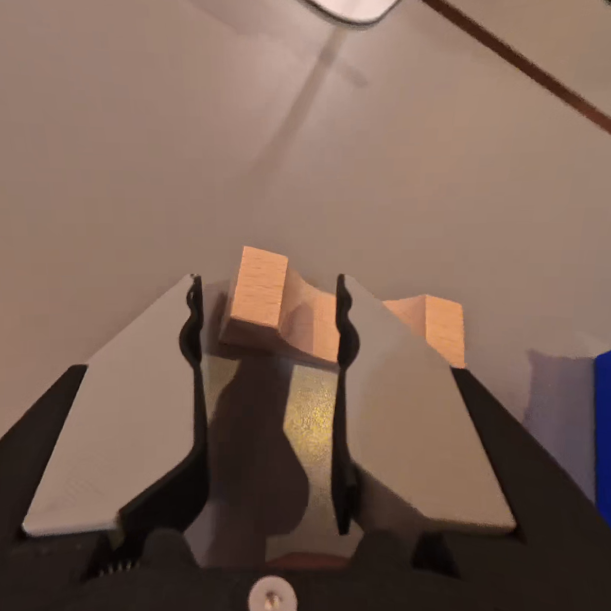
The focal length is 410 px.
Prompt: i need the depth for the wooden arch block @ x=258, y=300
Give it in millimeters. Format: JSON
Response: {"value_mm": 143}

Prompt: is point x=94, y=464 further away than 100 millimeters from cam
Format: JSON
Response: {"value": false}

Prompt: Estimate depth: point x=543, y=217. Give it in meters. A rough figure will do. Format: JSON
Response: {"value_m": 0.26}

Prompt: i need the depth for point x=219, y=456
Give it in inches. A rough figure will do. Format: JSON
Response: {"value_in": 6}

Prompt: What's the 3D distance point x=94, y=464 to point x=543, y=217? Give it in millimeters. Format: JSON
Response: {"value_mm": 272}

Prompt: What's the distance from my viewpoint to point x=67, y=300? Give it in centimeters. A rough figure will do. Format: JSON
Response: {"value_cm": 15}

